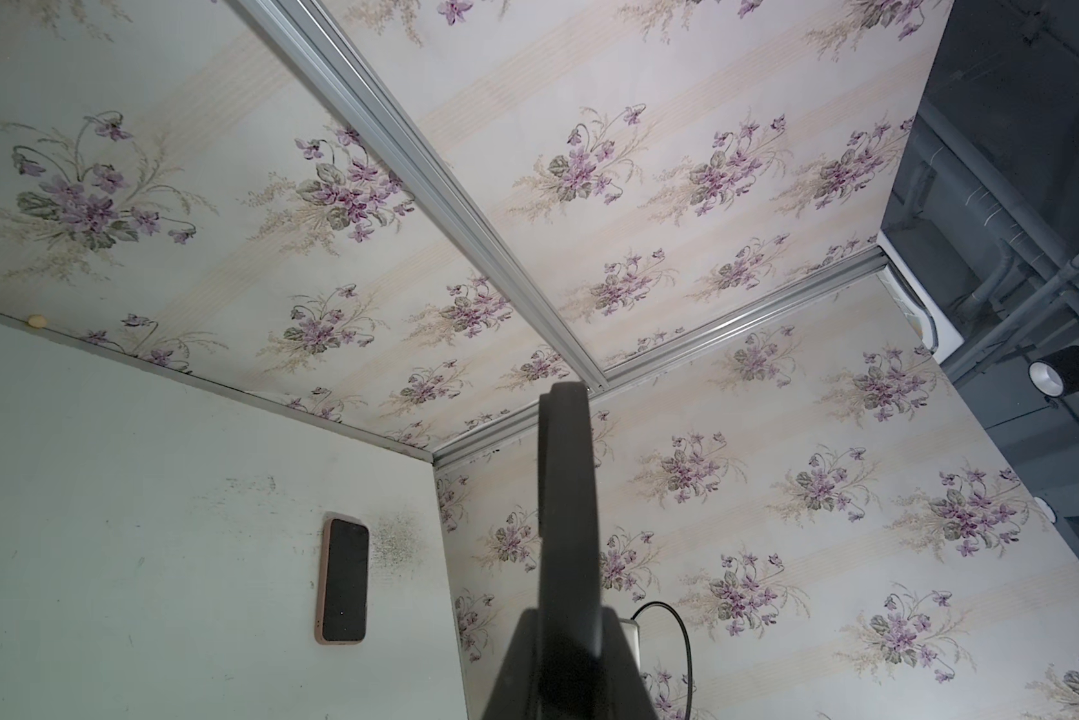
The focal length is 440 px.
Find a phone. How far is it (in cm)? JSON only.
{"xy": [347, 536], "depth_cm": 62.2}
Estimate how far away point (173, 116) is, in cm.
34.8
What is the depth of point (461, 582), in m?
0.90
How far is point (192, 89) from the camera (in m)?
0.34
